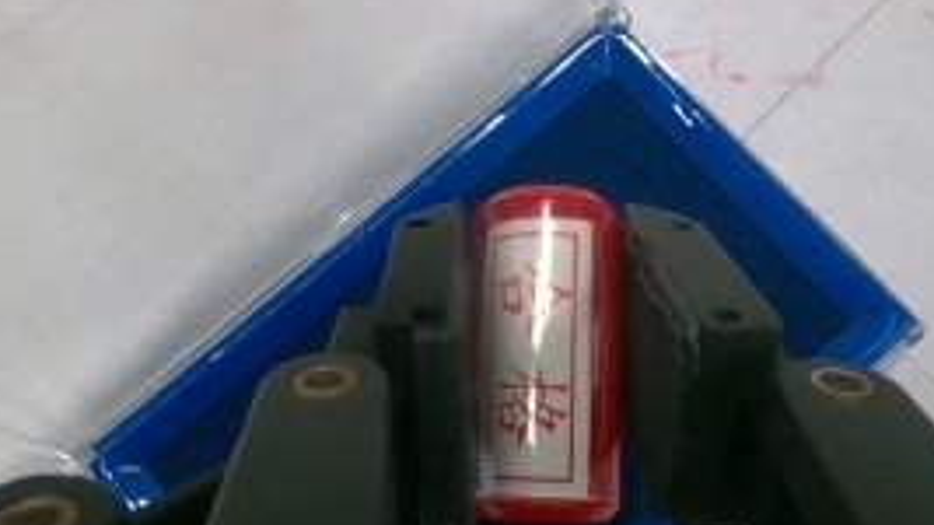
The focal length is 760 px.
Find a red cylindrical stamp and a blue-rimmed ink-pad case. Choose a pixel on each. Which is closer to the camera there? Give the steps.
Red cylindrical stamp: pixel (543, 351), depth ≈ 10.3 cm
Blue-rimmed ink-pad case: pixel (799, 281), depth ≈ 14.0 cm
Compare the depths: 10.3 < 14.0
Closer: red cylindrical stamp
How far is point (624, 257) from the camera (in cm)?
10.9
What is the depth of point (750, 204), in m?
0.14
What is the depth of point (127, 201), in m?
0.17
